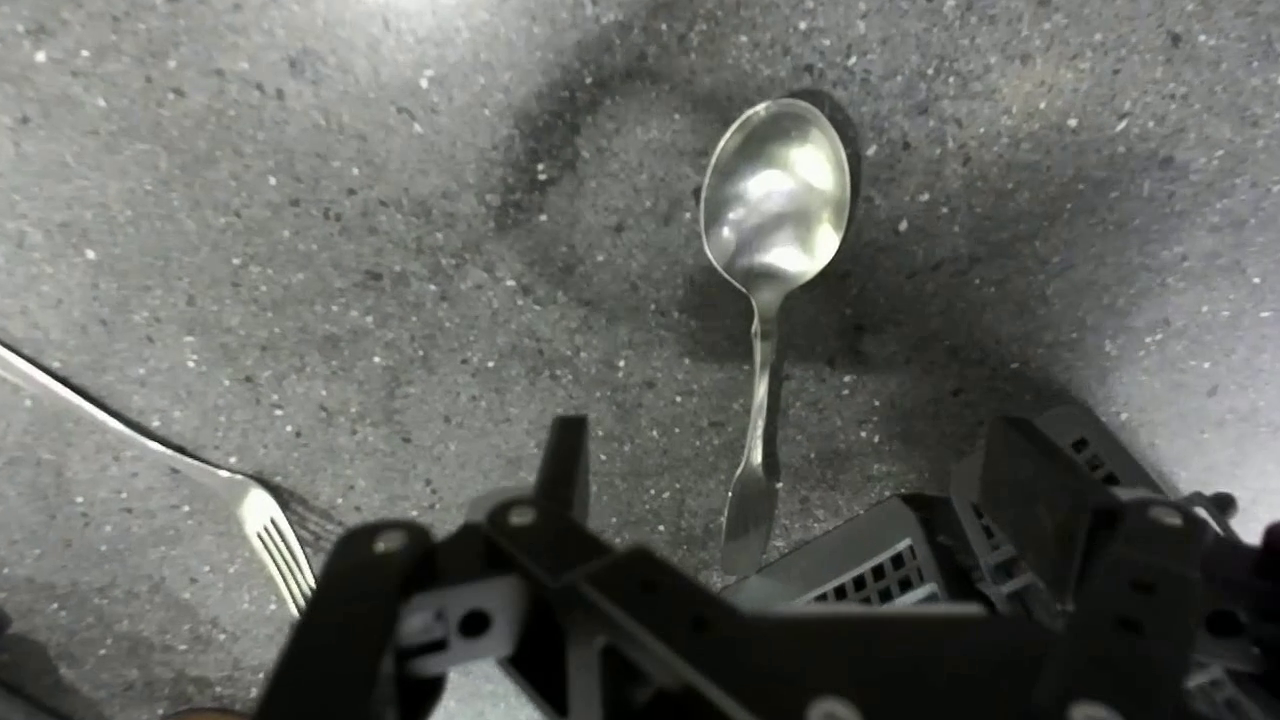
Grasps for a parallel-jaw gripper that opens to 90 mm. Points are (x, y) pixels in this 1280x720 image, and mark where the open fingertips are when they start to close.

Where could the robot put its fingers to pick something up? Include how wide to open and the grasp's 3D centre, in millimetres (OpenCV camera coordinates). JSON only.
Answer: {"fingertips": [[252, 559], [347, 516]], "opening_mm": 47, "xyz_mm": [-127, 65, 270]}

